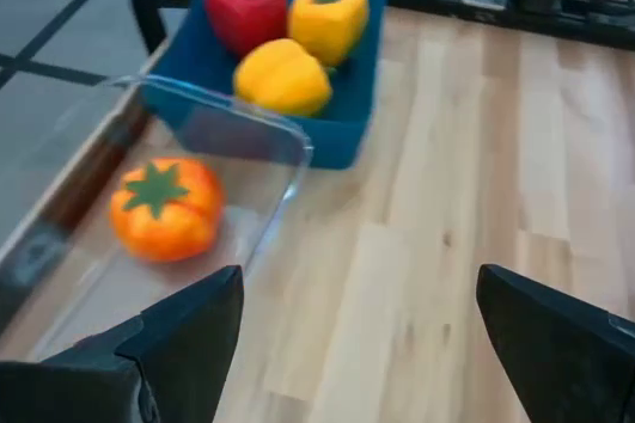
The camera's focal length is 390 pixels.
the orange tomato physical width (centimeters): 7.4
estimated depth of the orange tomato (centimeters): 25.7
